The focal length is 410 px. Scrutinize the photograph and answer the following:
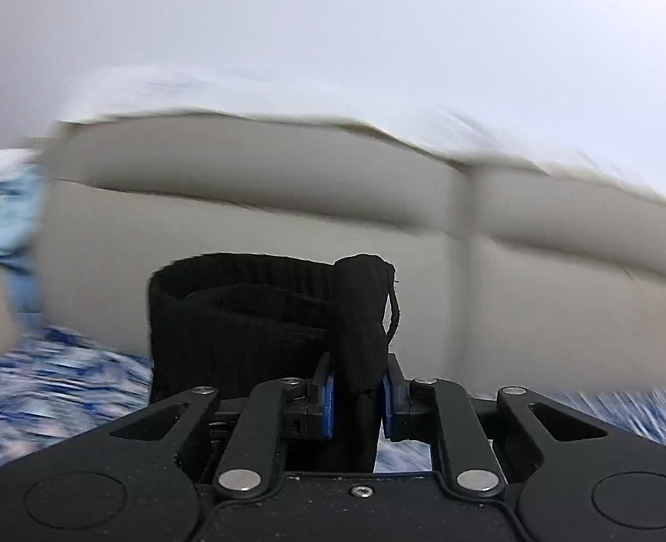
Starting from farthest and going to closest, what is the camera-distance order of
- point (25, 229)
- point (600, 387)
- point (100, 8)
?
1. point (100, 8)
2. point (600, 387)
3. point (25, 229)

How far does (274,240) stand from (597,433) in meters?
0.480

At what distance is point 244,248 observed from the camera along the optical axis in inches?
20.15

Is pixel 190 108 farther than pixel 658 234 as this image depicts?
No

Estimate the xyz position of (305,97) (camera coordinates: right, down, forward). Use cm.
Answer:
(-4.3, -25.3, 55.5)

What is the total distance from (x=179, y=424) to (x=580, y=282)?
671 millimetres

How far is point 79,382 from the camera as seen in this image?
1.327ft

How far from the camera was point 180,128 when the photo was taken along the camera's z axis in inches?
20.75

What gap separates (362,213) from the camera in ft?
1.868

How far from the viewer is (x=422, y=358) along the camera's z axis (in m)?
0.547

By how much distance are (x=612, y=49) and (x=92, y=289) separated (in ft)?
3.534

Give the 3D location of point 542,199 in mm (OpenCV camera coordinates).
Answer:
(342, -116, 594)

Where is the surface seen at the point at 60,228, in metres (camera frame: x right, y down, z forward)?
(-0.404, -0.059, 0.500)

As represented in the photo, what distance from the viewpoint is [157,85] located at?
53.7cm

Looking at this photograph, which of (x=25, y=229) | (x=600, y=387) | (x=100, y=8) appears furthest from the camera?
(x=100, y=8)

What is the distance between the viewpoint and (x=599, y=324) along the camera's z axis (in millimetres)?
569

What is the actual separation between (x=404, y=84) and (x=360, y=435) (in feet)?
2.114

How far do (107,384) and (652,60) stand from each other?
1214 mm

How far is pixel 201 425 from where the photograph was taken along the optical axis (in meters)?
0.081

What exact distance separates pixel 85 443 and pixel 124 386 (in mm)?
426

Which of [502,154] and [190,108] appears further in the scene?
[502,154]

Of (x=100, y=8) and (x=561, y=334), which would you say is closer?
(x=561, y=334)

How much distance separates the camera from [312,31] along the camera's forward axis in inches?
25.11
